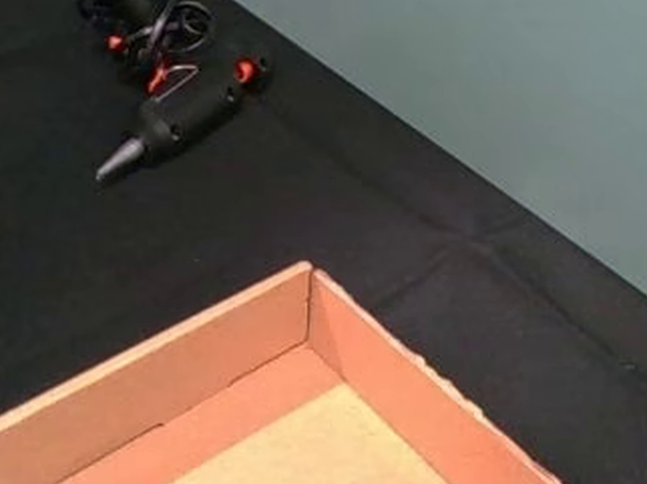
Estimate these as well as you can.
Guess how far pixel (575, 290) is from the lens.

33.8 centimeters

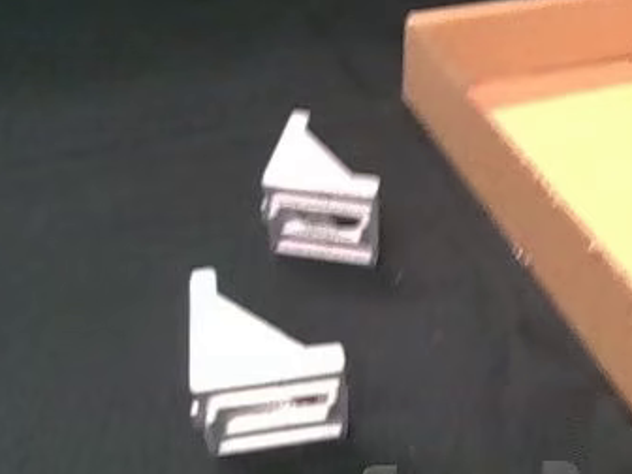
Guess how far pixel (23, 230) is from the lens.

28.8 centimeters

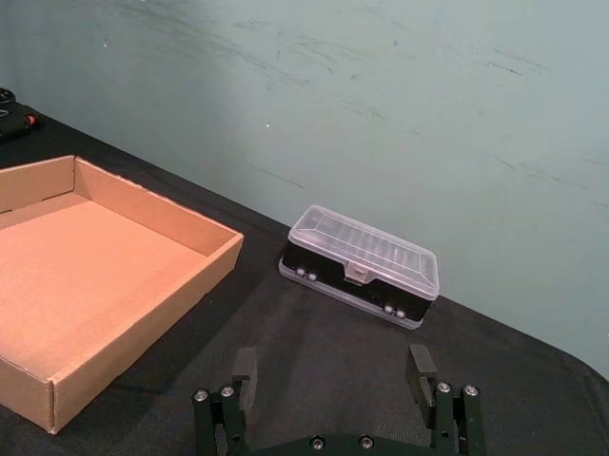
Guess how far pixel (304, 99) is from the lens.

67.7 centimeters

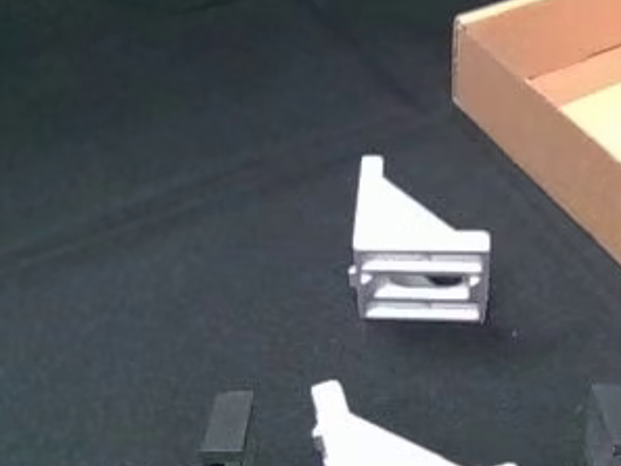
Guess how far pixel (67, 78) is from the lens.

36.7 centimeters

